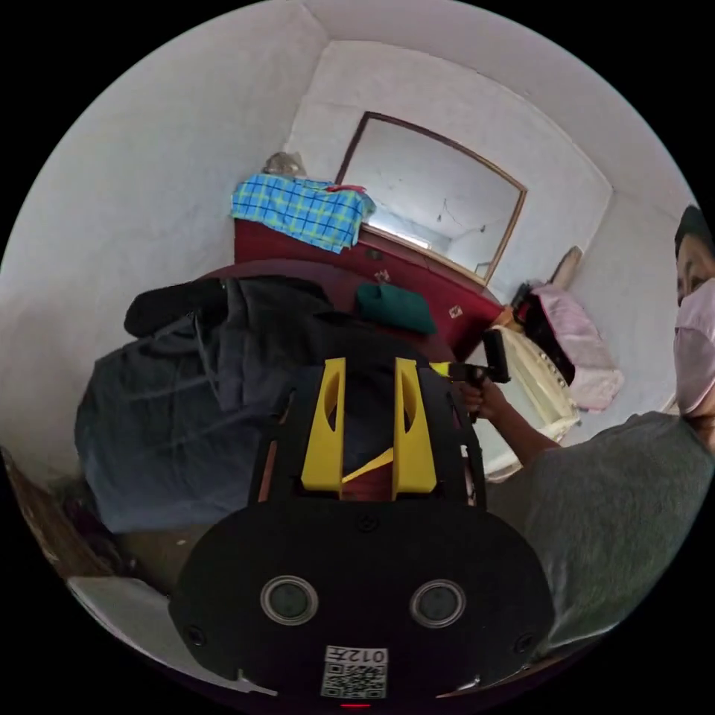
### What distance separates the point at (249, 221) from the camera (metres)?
about 1.34 metres

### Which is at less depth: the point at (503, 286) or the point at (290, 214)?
the point at (290, 214)

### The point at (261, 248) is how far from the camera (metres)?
about 1.51 metres

